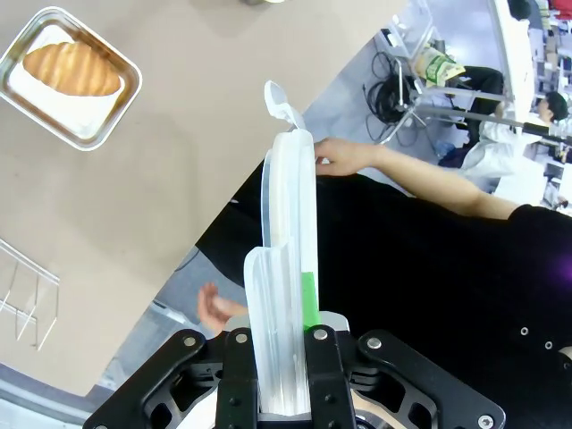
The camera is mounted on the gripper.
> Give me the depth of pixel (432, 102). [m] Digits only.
2.31
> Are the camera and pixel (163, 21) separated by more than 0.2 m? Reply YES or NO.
YES
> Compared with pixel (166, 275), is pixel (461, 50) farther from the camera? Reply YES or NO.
YES
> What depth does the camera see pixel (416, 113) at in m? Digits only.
2.13
